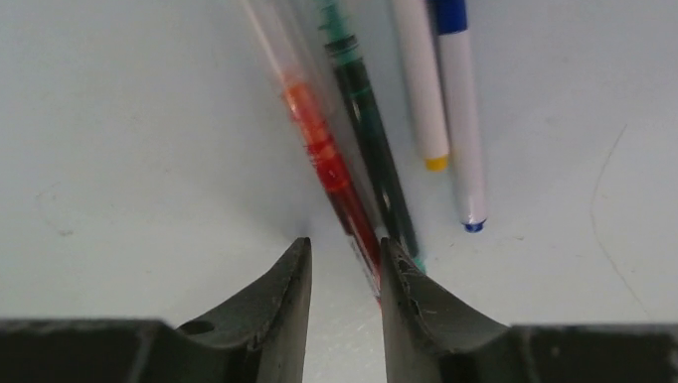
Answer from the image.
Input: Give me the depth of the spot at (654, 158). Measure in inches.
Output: 6.5
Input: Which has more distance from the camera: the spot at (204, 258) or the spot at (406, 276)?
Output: spot at (204, 258)
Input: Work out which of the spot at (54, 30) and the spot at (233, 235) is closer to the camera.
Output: spot at (54, 30)
